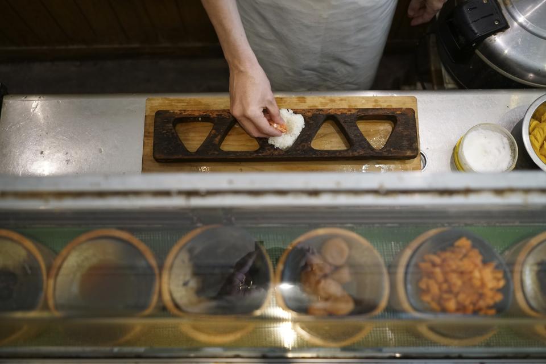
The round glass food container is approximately 10.0 cm in width.
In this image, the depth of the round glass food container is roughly 74.2 cm.
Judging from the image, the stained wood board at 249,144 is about 46.4 cm long.
